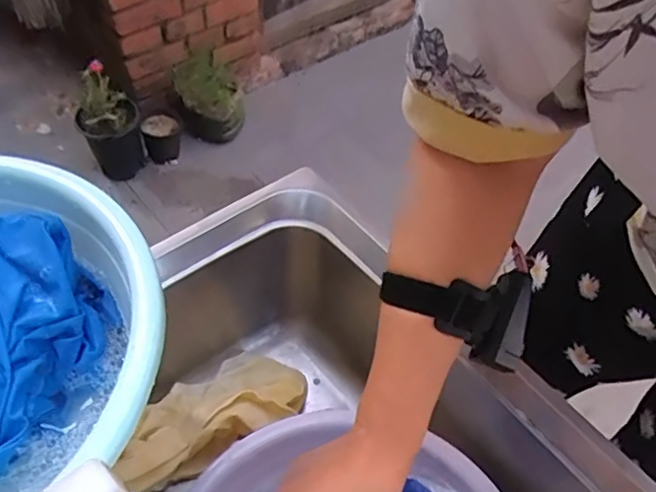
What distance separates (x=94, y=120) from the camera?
59.31 inches

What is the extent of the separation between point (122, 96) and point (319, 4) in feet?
2.66

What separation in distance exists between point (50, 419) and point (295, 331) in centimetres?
33.8

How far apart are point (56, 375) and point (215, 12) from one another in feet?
4.73

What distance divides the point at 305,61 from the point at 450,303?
175.0 centimetres

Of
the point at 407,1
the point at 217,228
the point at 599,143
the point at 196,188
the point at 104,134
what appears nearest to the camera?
the point at 599,143

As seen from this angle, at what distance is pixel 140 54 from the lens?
158.2cm

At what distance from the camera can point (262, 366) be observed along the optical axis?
0.66 meters

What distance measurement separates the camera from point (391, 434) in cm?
37.0

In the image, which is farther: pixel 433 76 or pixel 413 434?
pixel 413 434

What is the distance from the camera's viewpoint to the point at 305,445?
54.1 centimetres

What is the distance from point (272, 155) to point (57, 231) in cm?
146.6

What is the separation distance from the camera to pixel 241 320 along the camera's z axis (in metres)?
0.66

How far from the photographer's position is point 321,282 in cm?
65.5

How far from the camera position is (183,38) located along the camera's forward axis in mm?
1631

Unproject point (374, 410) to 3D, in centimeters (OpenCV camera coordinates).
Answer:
(3.2, 11.3, 37.8)

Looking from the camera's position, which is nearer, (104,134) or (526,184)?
(526,184)

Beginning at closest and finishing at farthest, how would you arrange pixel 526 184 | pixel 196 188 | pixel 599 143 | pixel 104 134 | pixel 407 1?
1. pixel 599 143
2. pixel 526 184
3. pixel 104 134
4. pixel 196 188
5. pixel 407 1

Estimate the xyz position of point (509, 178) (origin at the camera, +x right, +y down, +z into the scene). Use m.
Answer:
(0.112, -0.040, 0.359)

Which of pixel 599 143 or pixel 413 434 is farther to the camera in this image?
pixel 413 434

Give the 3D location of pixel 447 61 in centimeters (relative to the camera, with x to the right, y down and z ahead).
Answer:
(6.1, -9.3, 30.5)

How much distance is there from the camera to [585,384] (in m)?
0.70

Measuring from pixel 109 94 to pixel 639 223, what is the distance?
137.9cm
